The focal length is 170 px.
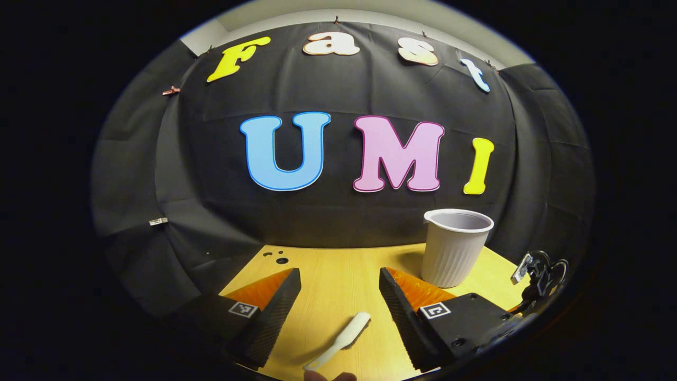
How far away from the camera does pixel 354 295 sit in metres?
0.428

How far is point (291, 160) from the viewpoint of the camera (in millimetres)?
563

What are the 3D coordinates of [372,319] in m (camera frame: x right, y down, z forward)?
(0.088, 0.376, 0.323)

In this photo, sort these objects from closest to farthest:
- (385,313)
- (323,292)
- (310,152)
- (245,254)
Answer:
1. (385,313)
2. (323,292)
3. (310,152)
4. (245,254)

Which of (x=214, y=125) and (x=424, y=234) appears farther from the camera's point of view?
(x=424, y=234)

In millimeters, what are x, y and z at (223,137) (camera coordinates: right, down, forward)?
(-446, -246, 508)

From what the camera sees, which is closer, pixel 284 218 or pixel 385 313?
pixel 385 313

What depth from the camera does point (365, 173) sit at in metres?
0.596

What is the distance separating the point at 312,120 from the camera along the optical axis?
0.522 m

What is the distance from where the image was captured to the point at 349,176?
23.74 inches

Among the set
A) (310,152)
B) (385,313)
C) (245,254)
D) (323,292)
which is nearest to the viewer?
(385,313)

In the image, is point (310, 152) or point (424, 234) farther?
point (424, 234)

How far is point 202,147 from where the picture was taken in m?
0.512

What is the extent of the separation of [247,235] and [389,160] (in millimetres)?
703

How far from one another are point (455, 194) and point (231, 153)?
0.940 metres

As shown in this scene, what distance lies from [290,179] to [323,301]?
1.551 feet

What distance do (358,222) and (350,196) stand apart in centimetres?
12.9

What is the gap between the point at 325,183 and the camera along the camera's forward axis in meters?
0.611

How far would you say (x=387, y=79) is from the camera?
46.8 cm

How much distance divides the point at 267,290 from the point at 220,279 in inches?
25.77

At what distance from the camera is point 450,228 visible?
0.363 m

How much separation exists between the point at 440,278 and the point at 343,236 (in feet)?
1.406

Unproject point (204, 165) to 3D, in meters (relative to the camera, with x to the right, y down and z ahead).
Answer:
(-0.567, -0.135, 0.537)
